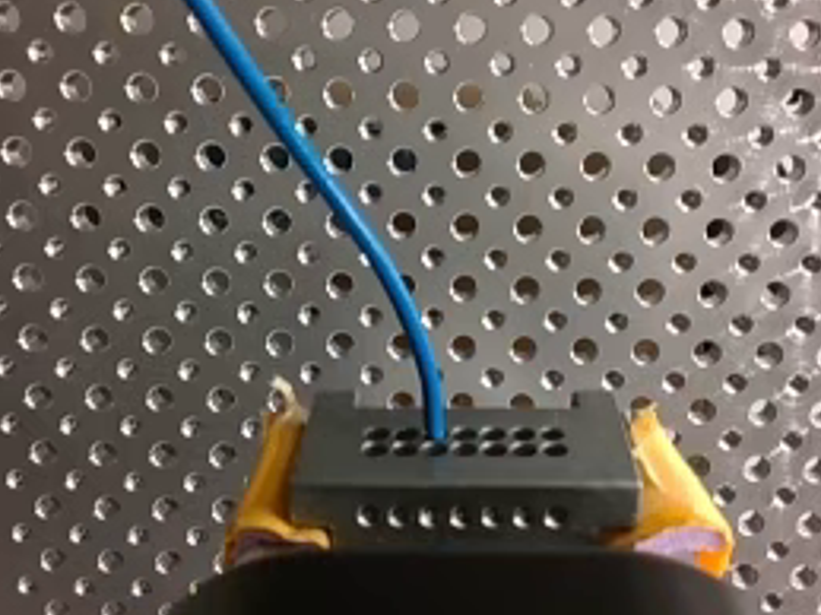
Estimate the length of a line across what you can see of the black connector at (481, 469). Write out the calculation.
Actual size ≈ 4.0 cm
Edges: (296, 469), (635, 469)
Apparent size = 635 - 296 = 339 px
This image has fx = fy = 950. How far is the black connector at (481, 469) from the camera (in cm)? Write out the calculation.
Distance from the camera = focal length * actual size / apparent size = 950 * 4.0 / 339 = 11.2 cm
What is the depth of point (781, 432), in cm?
32.1
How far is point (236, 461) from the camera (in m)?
0.324
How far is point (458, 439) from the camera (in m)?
0.119
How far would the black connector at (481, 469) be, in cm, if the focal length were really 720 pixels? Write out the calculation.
Distance from the camera = focal length * actual size / apparent size = 720 * 4.0 / 339 = 8.5 cm
